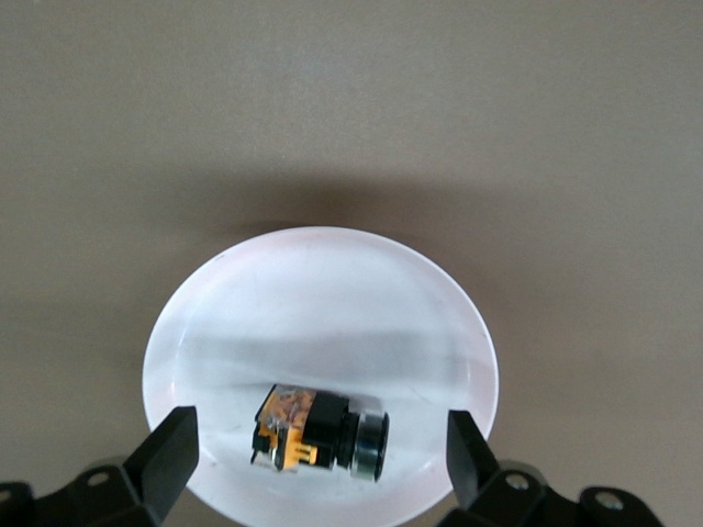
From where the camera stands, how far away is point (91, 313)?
0.23 metres

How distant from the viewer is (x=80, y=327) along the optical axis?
0.756ft

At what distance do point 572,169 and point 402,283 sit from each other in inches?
4.08

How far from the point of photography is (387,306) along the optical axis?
8.96 inches

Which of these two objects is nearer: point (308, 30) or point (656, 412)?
point (308, 30)

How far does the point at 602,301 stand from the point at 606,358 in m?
0.04

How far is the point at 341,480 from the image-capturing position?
0.26 m

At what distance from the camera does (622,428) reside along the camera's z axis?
0.834ft

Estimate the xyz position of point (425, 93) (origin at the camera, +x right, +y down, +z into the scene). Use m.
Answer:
(0.034, -0.082, 0.203)

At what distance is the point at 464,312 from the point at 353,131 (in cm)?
10.6

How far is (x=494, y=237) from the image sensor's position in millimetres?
222

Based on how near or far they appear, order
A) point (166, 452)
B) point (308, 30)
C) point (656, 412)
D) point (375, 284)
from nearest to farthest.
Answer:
point (166, 452) < point (308, 30) < point (375, 284) < point (656, 412)

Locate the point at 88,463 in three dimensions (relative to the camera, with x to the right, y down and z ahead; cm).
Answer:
(-16.0, 12.0, 25.4)

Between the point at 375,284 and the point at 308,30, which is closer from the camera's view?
the point at 308,30

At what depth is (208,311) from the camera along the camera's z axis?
0.22 m

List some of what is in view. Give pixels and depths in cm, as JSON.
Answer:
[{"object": "orange switch", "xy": [320, 432], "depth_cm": 20.8}]

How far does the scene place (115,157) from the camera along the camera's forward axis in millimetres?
208
